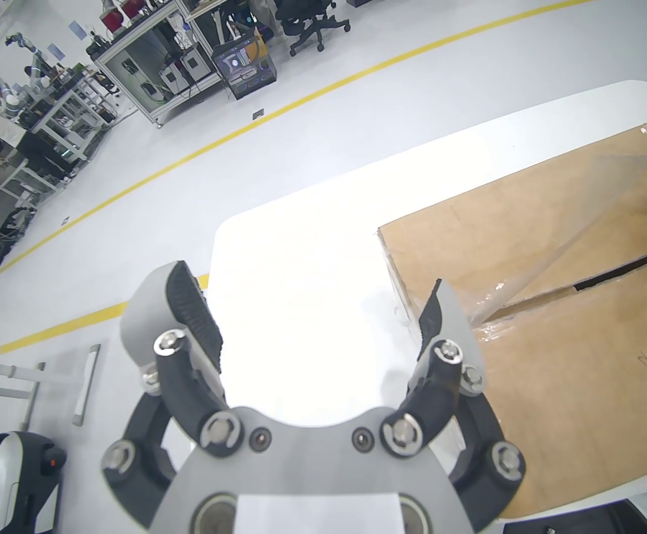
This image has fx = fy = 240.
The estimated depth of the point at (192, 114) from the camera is 2.631 m.
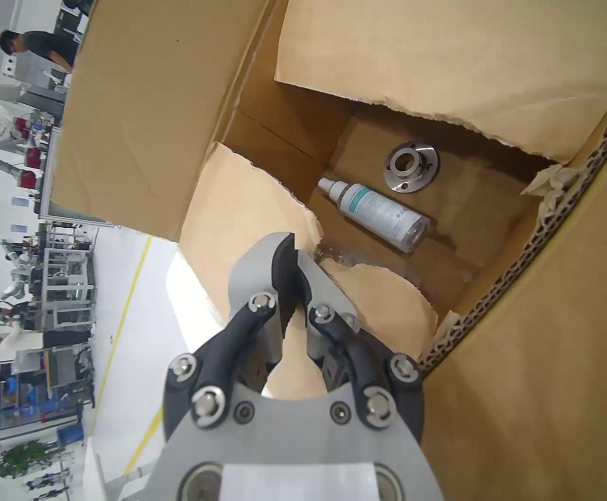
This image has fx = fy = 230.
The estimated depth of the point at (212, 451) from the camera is 0.054 m.
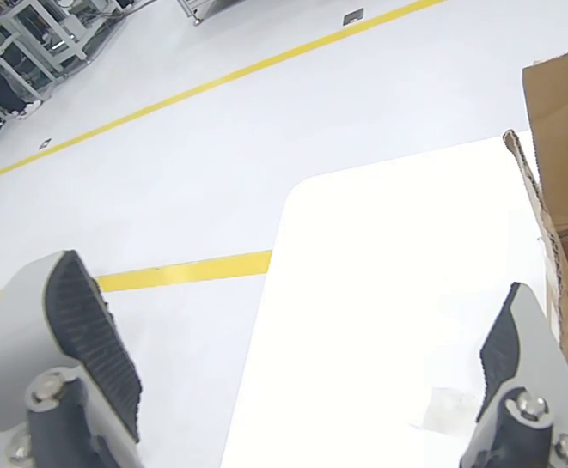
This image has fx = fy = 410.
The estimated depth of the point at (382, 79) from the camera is 1.830 m.
